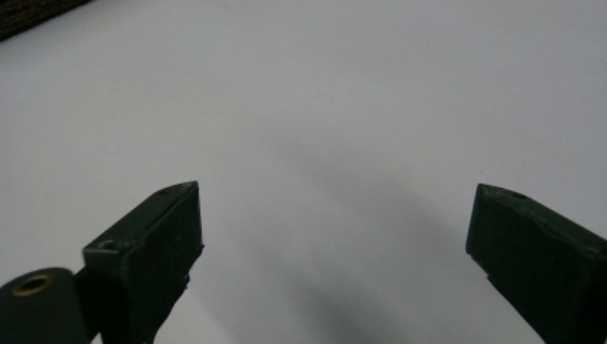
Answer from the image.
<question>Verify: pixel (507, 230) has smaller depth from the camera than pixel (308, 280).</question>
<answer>yes</answer>
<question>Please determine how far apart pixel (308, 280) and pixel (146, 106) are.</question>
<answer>Around 6.7 inches.</answer>
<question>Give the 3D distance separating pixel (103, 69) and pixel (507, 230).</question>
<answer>Straight line: 11.5 inches.</answer>
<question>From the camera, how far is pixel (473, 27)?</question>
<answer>9.9 inches, roughly.</answer>
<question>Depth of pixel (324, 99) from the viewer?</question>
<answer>Its depth is about 8.5 inches.</answer>
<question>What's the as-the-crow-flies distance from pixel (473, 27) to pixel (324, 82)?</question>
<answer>Looks like 5.4 inches.</answer>
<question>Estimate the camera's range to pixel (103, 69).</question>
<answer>I'd say 9.9 inches.</answer>
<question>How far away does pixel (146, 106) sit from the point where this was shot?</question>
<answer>Approximately 8.8 inches.</answer>
